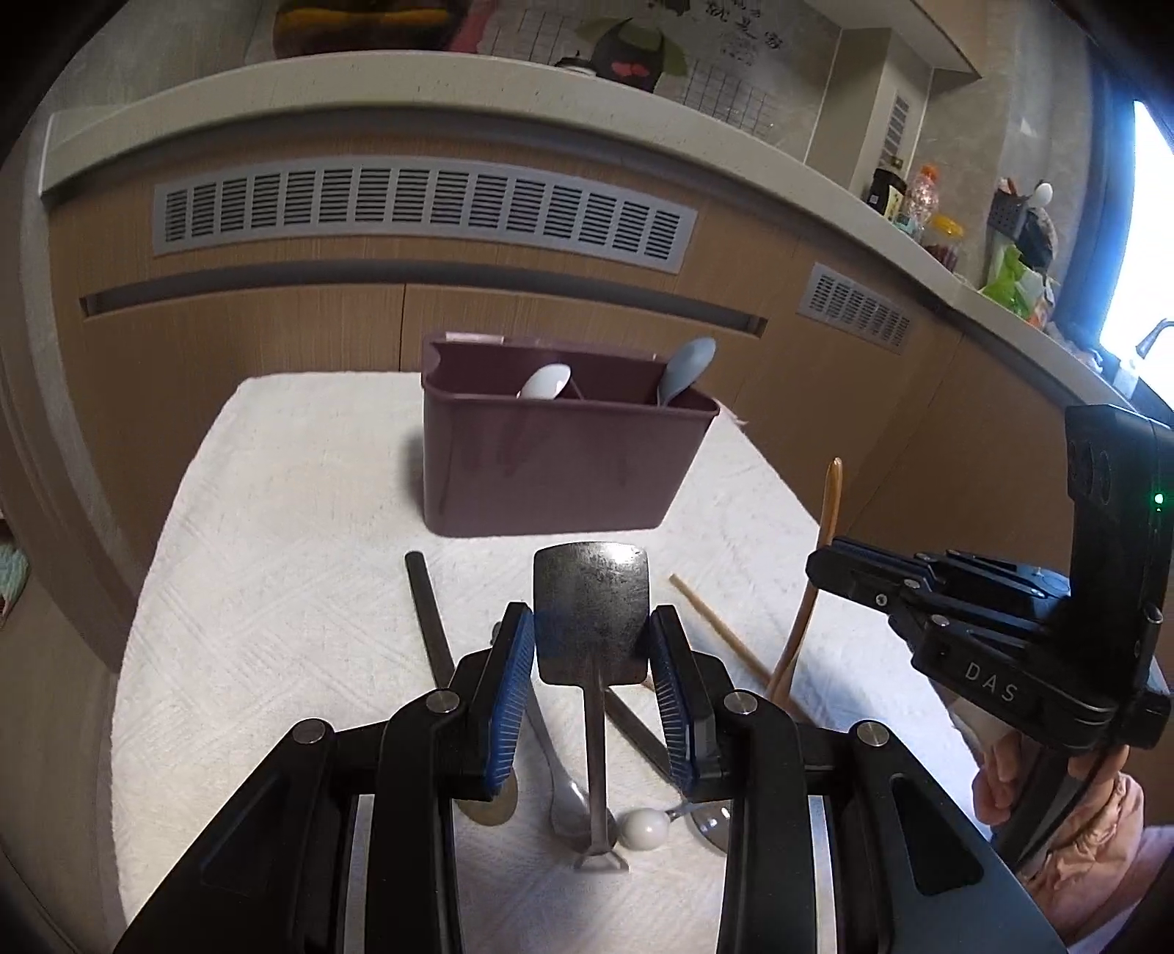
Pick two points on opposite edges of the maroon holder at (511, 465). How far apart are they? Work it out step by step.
Real span ~ 13.2 cm
Edge pixels: (570, 343), (570, 531)
Span in the image = 531 - 343 = 188 px
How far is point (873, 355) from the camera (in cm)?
62.3
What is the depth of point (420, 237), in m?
0.36
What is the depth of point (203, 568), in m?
0.20
